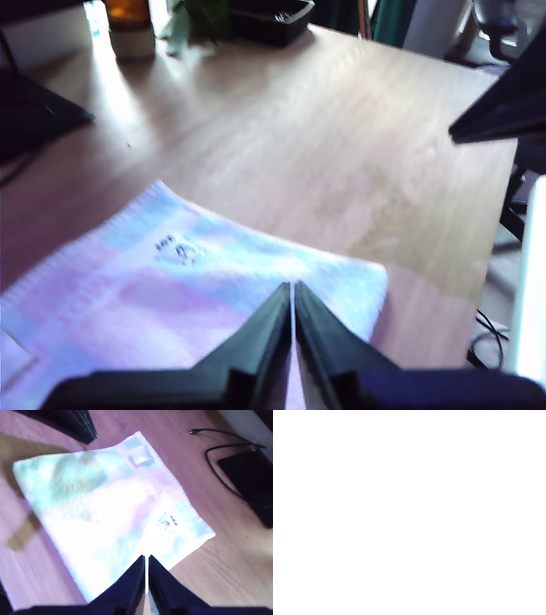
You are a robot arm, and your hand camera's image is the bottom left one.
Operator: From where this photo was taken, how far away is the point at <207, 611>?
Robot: 5.5 centimetres, roughly.
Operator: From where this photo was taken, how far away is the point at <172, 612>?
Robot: 6.9 centimetres, roughly.
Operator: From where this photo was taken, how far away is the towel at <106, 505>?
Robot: 33.2 centimetres, roughly.
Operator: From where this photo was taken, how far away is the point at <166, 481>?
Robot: 39.1 centimetres, roughly.
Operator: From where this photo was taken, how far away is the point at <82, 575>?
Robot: 26.9 centimetres, roughly.
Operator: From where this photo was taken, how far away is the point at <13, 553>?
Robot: 25.5 centimetres, roughly.
